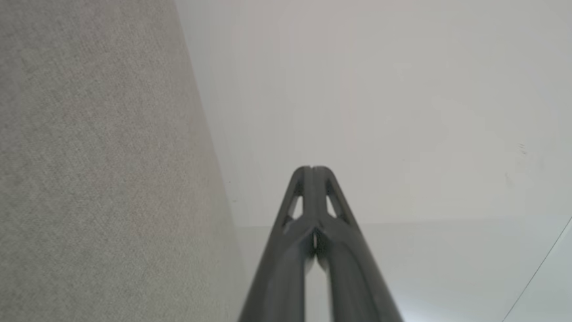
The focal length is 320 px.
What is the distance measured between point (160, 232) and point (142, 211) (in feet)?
0.110

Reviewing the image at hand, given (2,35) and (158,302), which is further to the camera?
(158,302)

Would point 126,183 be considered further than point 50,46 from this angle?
Yes

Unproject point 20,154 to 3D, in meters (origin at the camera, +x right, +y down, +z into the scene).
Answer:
(-0.121, -0.003, 0.153)

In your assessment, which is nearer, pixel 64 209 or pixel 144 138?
pixel 64 209

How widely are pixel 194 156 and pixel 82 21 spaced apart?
172mm

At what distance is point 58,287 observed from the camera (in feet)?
0.579

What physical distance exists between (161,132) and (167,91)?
0.037m

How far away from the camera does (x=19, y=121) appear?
0.151m

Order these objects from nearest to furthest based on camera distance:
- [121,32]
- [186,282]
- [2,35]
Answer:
[2,35]
[121,32]
[186,282]

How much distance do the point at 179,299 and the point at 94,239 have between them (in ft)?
0.437

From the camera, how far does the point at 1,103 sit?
142mm

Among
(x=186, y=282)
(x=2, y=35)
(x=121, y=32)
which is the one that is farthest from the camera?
(x=186, y=282)

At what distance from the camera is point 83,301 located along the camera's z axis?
0.194 meters

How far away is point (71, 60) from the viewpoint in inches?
6.97

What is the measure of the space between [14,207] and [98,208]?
0.054 m

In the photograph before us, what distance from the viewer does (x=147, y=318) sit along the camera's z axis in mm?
257

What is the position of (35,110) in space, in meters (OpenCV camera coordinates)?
(-0.120, -0.024, 0.158)

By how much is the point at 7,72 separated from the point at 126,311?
166mm

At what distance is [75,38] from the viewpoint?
17.9 cm

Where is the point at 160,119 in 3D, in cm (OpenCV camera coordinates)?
(-10.2, -3.4, 26.8)

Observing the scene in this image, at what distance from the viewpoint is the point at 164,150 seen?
276mm

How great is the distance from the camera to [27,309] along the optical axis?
0.159 metres
